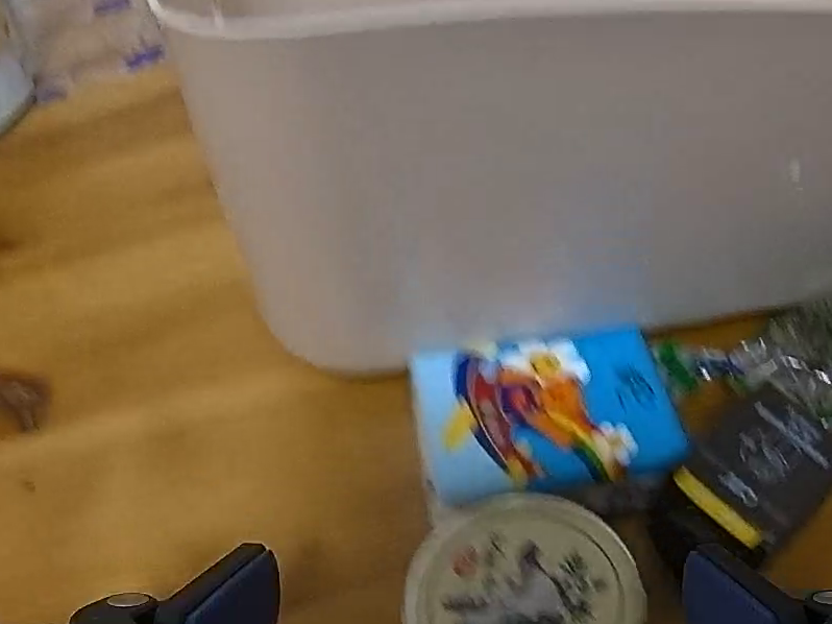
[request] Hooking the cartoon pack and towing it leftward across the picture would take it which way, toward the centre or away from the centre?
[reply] toward the centre
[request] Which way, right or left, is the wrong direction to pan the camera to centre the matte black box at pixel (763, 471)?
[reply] left
